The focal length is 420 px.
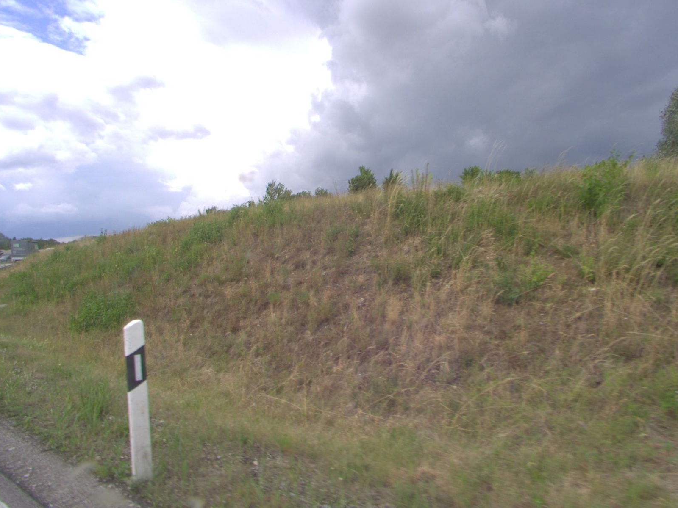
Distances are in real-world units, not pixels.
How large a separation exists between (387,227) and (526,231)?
2765mm

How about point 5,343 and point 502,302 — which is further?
point 5,343

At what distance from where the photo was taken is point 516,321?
5.50 meters

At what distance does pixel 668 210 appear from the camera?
20.1 ft

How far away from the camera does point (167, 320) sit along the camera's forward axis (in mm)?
9330

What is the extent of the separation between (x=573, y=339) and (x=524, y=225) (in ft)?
8.84

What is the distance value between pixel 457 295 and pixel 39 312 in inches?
503

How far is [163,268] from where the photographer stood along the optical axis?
12072 millimetres

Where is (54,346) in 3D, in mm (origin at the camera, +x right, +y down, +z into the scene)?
(-6231, 1954, 9225)

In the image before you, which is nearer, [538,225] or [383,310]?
[383,310]

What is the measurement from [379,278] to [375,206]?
2.63 meters

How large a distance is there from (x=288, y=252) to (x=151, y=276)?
505 centimetres

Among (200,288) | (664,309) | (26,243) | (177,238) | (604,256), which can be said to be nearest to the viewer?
(664,309)

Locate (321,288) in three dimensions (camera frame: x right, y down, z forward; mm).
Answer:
(-323, 629, 7919)

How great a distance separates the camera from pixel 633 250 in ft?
17.7

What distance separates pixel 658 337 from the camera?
4.51 metres

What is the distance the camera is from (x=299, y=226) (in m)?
10.7

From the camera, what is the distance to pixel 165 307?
9.95 meters

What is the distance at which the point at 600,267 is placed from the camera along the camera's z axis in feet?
18.5

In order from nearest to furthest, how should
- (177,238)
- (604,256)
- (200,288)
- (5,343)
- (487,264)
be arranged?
(604,256)
(487,264)
(5,343)
(200,288)
(177,238)

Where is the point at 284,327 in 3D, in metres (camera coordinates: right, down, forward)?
(-0.94, 1.24, 7.26)

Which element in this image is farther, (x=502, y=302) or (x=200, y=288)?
(x=200, y=288)

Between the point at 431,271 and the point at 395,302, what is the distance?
100cm
